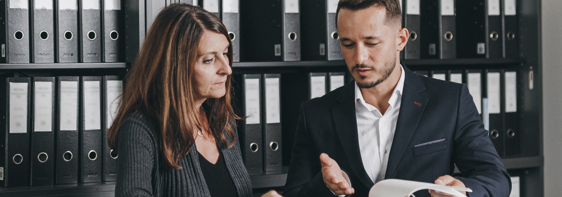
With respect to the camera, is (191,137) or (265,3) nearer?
(191,137)

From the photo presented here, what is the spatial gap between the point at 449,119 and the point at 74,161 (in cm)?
100

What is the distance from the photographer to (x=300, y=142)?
7.05ft

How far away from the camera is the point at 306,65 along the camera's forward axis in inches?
102

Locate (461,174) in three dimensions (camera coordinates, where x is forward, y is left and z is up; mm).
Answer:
(2049, -420, -178)

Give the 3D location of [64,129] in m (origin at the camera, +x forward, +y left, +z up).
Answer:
(2.29, 0.58, -0.08)

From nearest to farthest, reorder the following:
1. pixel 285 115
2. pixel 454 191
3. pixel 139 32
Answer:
pixel 454 191
pixel 139 32
pixel 285 115

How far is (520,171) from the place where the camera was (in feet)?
10.0

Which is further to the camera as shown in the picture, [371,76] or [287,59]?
[287,59]

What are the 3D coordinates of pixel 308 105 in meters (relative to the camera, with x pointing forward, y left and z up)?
(2.17, -0.07, -0.02)

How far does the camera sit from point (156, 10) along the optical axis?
7.70 feet

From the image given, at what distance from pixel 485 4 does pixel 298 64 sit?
75 centimetres

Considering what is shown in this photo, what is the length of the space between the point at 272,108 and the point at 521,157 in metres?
0.92

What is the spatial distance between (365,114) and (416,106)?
13 centimetres

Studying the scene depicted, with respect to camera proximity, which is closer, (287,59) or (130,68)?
(130,68)

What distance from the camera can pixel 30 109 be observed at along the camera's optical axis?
2.25 meters

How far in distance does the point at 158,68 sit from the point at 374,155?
1.93ft

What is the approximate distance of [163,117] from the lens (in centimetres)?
179

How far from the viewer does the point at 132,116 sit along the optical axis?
1775mm

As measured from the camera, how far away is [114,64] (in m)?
2.34

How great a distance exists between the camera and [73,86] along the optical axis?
2307 mm

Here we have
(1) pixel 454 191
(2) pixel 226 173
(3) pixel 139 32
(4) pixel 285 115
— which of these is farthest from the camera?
(4) pixel 285 115

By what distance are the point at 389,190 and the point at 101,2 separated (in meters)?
1.10
